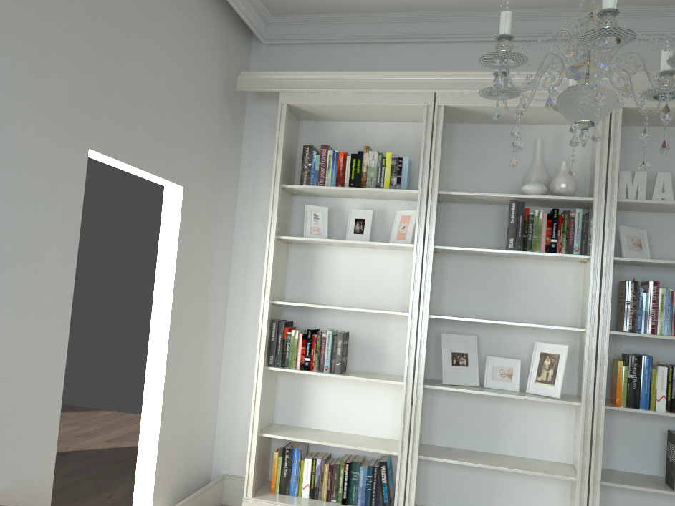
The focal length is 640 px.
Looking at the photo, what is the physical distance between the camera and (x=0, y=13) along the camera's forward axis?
219 centimetres

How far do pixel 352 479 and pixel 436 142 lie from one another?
2.10m

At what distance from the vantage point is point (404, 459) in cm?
364

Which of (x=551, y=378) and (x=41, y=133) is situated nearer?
(x=41, y=133)

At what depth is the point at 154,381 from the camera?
3541 mm

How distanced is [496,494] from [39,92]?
10.8 ft

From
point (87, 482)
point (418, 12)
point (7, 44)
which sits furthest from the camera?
point (87, 482)

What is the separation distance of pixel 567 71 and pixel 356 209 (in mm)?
2453

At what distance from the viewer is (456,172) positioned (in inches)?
161

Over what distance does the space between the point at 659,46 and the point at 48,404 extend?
3.88 meters

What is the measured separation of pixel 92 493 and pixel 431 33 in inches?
149

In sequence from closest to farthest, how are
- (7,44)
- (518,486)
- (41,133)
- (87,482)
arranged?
(7,44) → (41,133) → (518,486) → (87,482)

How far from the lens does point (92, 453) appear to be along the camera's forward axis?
16.9 ft

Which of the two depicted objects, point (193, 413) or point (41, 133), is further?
point (193, 413)

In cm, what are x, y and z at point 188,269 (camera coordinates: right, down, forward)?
(-88, 10, 374)

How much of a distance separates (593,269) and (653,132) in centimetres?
102

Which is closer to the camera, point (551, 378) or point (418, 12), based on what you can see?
point (551, 378)

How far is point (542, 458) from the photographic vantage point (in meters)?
3.84

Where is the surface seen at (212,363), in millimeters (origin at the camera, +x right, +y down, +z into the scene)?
(-823, 726, 4163)

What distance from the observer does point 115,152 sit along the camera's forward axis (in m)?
2.92

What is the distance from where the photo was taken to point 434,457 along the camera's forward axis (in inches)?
144

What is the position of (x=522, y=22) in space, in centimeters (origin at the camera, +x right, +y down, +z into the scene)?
(116, -146, 404)

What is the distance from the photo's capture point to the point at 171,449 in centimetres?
367
